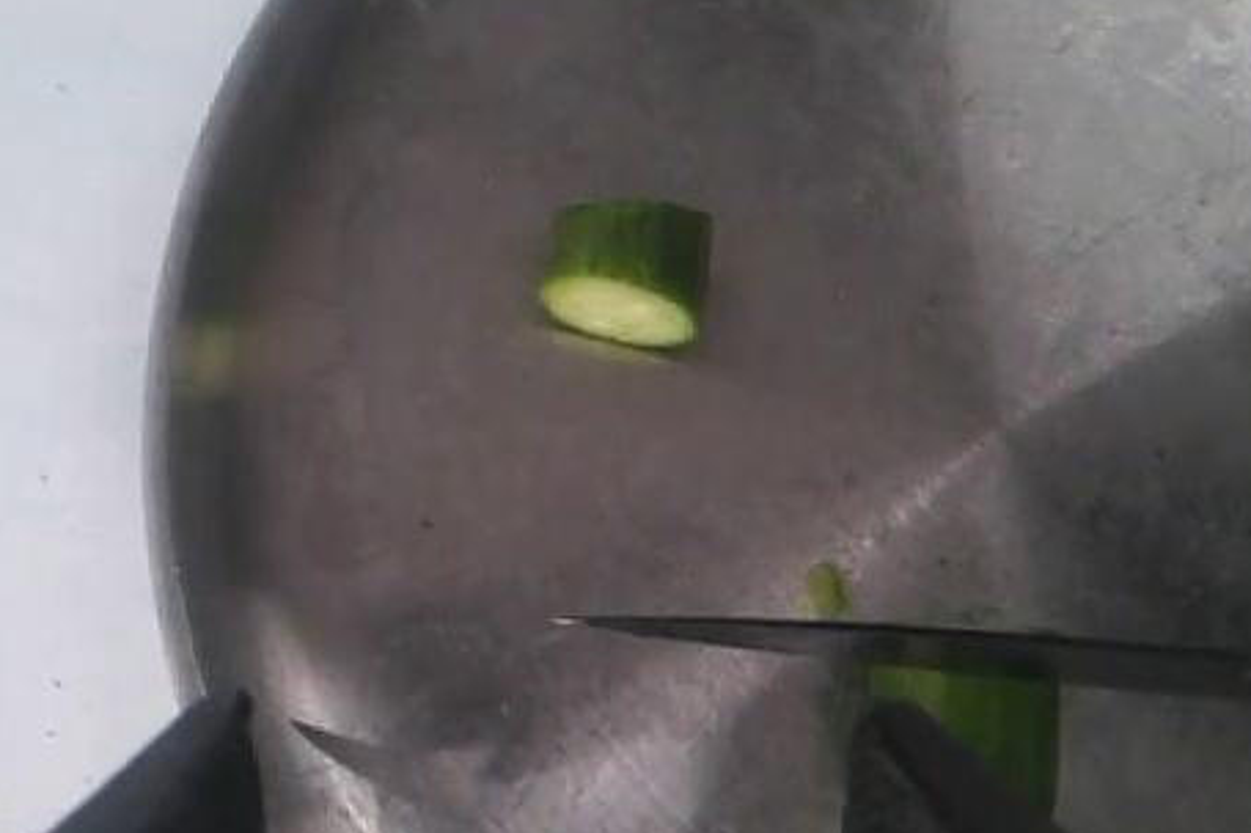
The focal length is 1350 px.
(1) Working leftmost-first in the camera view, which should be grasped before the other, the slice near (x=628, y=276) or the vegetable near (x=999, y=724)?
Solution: The slice.
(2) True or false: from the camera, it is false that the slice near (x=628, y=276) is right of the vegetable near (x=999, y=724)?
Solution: True.
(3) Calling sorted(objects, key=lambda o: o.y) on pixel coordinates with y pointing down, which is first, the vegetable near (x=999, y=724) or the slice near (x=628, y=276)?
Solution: The slice.
